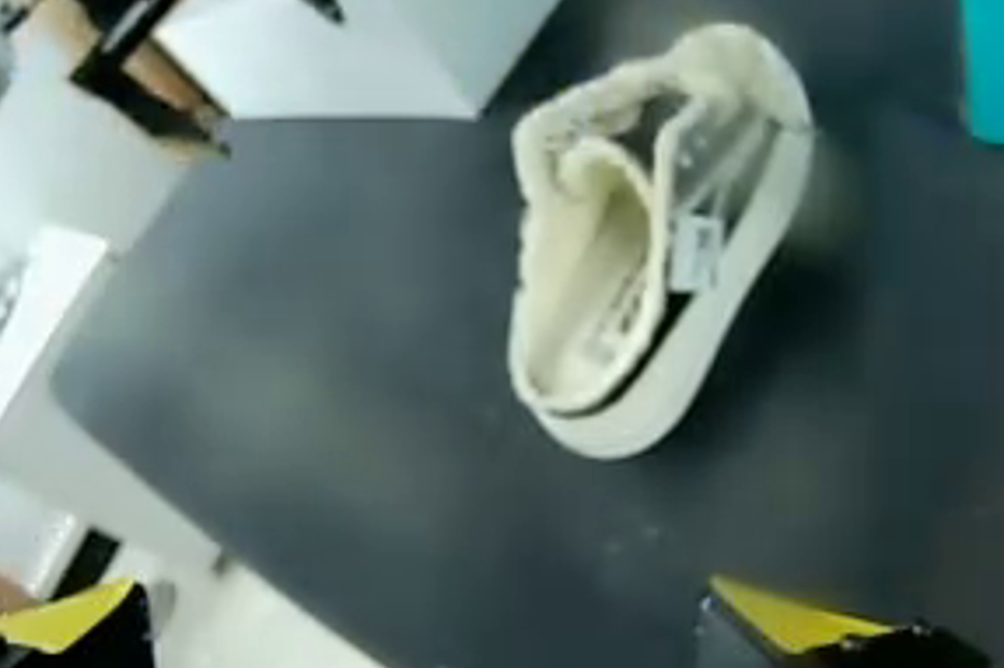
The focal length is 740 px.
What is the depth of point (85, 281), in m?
1.169
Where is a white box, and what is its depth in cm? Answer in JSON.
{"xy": [439, 22], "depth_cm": 50.3}
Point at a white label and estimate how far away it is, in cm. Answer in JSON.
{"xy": [694, 250], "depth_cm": 31.5}
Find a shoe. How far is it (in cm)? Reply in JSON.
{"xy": [673, 169], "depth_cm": 28.9}
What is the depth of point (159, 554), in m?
1.425
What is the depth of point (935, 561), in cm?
22.9
